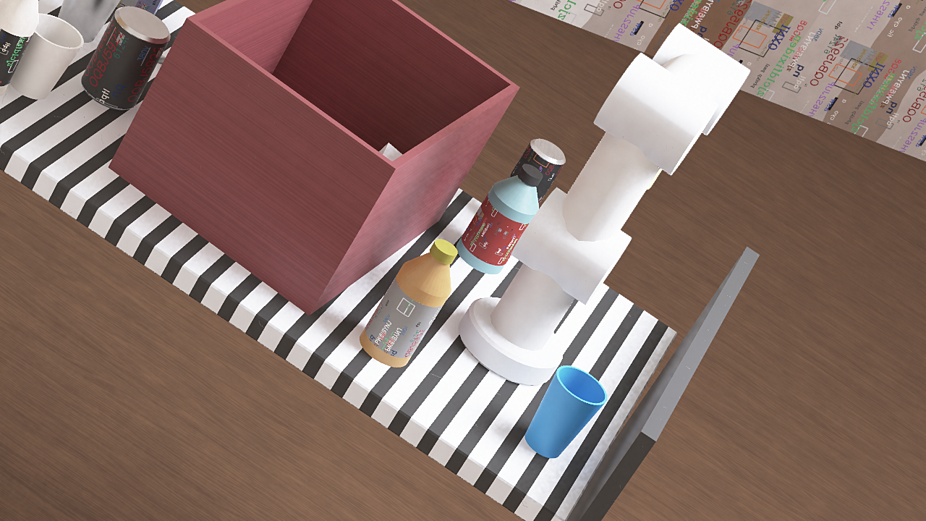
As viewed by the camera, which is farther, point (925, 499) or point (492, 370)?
point (925, 499)

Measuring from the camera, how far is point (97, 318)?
4228mm

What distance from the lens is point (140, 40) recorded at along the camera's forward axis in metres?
3.032

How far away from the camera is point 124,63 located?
304.8 cm

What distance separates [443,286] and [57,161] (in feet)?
1.557

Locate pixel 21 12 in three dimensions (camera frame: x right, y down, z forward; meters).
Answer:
(-0.513, -0.288, 2.914)

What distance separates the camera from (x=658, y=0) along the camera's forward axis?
634.8cm

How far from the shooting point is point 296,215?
289.2 centimetres

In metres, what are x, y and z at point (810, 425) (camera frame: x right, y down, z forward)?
(0.722, 0.342, 5.219)

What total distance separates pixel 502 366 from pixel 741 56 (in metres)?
3.602

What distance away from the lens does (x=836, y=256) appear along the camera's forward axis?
599.5 centimetres

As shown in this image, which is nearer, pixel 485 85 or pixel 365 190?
pixel 365 190

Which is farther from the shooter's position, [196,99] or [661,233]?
[661,233]

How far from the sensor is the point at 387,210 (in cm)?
293.7

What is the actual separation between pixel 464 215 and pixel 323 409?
109.6 centimetres

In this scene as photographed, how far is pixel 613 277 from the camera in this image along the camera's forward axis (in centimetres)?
531.5

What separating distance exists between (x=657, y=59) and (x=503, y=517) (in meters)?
1.409
